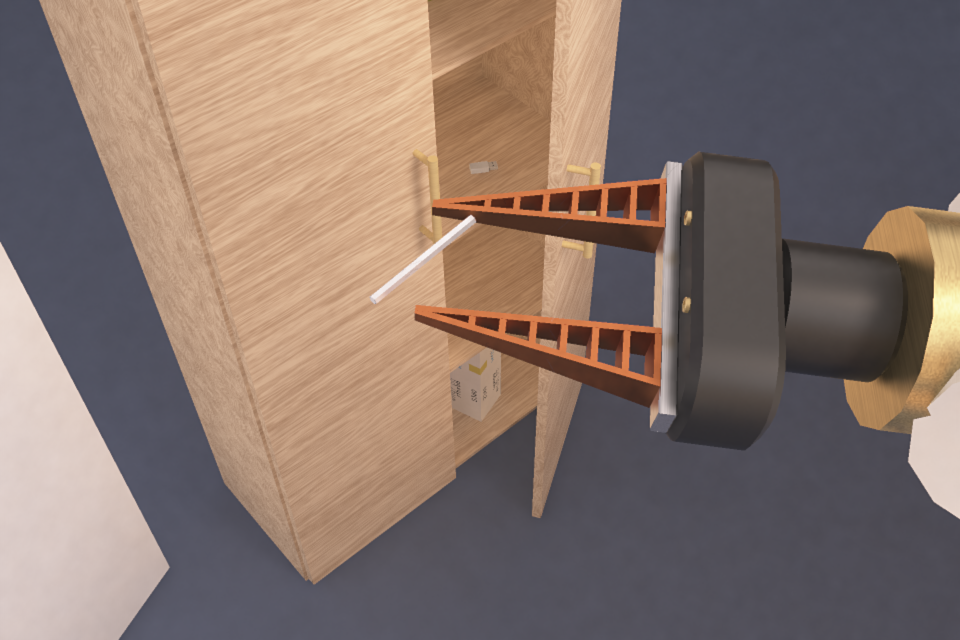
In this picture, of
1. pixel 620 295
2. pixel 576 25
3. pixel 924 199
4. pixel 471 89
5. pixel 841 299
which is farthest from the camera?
pixel 924 199

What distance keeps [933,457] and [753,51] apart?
2.217 metres

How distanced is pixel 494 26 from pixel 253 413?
0.526 m

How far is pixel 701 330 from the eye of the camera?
1.041 ft

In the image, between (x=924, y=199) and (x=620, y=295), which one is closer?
(x=620, y=295)

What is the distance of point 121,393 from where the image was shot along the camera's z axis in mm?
1777

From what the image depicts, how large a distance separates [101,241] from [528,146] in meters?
1.026

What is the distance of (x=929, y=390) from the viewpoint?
323 millimetres

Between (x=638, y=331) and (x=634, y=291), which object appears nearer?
(x=638, y=331)

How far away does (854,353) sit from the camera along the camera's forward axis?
0.336m

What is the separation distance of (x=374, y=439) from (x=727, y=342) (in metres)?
1.128

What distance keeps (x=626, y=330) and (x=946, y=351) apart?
98 mm

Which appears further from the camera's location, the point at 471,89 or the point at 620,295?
the point at 620,295

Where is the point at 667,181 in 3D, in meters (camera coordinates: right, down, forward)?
(0.067, -0.050, 0.368)

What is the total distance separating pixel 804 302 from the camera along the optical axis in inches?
13.04

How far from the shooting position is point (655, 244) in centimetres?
36.6

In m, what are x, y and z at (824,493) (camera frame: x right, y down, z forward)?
(0.546, 0.275, 1.629)

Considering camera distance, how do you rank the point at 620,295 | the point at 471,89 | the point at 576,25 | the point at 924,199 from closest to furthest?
the point at 576,25
the point at 471,89
the point at 620,295
the point at 924,199

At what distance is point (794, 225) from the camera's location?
202.2 centimetres

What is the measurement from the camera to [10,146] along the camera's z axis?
2.213 m

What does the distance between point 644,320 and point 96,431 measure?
985mm

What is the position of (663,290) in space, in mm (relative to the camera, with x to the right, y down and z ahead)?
(62, -10, 345)

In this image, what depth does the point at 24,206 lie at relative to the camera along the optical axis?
6.854 ft
